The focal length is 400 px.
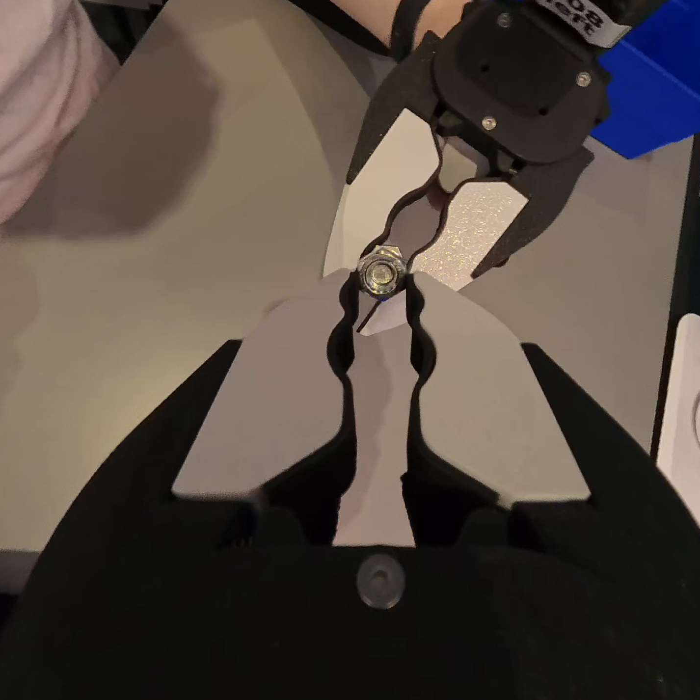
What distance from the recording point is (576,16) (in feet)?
0.414

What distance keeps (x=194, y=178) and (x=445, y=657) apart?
0.324 meters

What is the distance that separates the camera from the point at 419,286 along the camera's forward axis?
0.369 ft

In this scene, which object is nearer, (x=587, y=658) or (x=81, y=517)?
(x=587, y=658)

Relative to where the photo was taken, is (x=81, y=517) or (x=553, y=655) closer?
(x=553, y=655)

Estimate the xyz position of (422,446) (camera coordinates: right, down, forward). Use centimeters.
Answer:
(1.3, 1.6, 7.2)

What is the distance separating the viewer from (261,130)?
0.311 m

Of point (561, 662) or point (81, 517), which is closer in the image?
point (561, 662)

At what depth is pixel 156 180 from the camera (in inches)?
11.38

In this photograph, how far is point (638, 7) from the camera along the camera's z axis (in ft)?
0.320

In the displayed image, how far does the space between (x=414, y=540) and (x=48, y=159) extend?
38.0 cm

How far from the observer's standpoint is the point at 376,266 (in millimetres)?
134

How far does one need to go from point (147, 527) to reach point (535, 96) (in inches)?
7.35

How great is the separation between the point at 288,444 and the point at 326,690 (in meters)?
0.035

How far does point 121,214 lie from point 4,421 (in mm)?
146

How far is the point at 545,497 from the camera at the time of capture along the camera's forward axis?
0.063 m

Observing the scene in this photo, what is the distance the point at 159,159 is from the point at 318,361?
0.280 m

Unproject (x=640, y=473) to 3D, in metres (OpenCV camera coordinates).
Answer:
(0.049, 0.020, 0.065)

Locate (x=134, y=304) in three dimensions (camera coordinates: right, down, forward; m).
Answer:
(-0.145, -0.034, 0.283)

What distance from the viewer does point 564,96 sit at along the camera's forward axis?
0.144 meters

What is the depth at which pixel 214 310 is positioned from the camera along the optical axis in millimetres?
297
